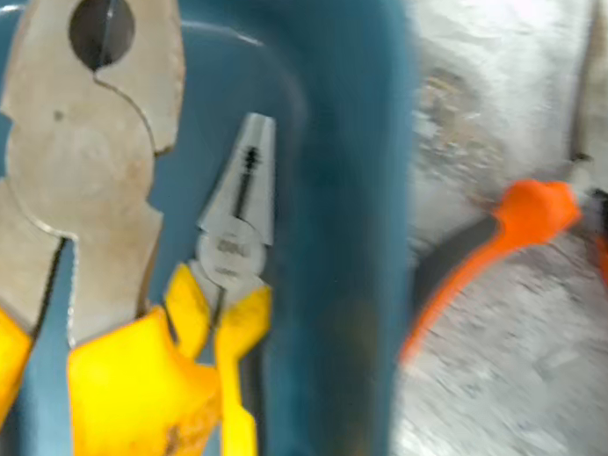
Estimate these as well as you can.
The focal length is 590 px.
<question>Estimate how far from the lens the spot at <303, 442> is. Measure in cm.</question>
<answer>18.6 cm.</answer>
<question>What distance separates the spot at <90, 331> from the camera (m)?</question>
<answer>0.080 m.</answer>
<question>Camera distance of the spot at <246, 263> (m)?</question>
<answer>0.196 m.</answer>
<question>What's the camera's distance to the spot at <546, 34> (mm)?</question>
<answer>241 mm.</answer>
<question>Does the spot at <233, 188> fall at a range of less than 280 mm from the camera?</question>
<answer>Yes.</answer>
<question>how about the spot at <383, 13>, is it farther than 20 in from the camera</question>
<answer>No.</answer>
